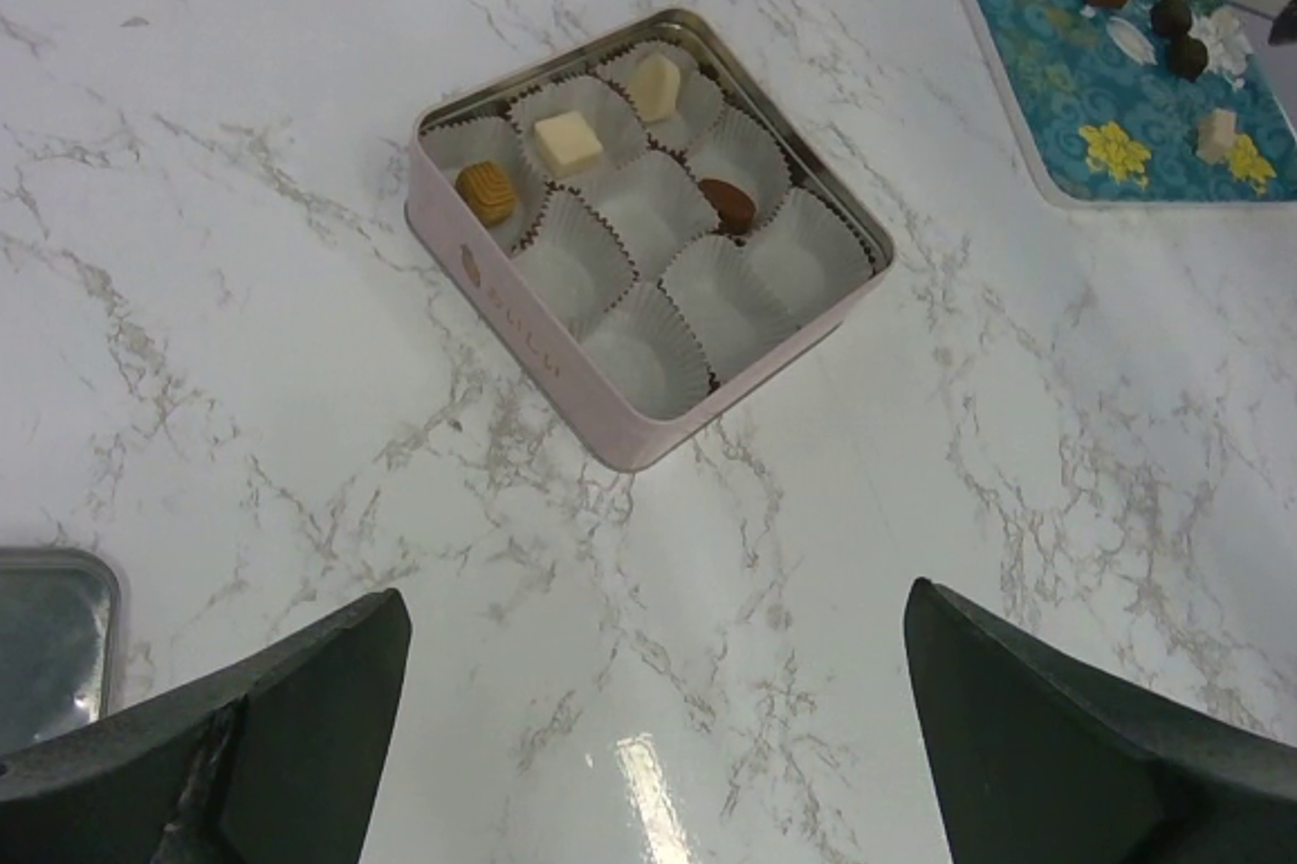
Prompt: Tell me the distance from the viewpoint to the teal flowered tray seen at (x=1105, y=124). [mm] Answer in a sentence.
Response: The teal flowered tray seen at (x=1105, y=124) sits 615mm from the camera.

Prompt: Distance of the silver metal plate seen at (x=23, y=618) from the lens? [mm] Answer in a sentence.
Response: Seen from the camera, the silver metal plate seen at (x=23, y=618) lies at a depth of 323mm.

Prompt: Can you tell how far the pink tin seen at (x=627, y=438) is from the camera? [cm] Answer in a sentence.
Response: The pink tin seen at (x=627, y=438) appears at a camera distance of 39cm.

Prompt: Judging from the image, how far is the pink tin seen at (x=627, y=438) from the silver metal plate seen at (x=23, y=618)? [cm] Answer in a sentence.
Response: As the crow flies, the pink tin seen at (x=627, y=438) to the silver metal plate seen at (x=23, y=618) is 24cm.

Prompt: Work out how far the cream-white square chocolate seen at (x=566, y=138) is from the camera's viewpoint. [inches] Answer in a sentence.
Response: In camera coordinates, the cream-white square chocolate seen at (x=566, y=138) has a depth of 17in.

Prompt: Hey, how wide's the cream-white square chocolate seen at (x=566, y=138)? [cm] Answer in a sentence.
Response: Side to side, the width of the cream-white square chocolate seen at (x=566, y=138) is about 3cm.

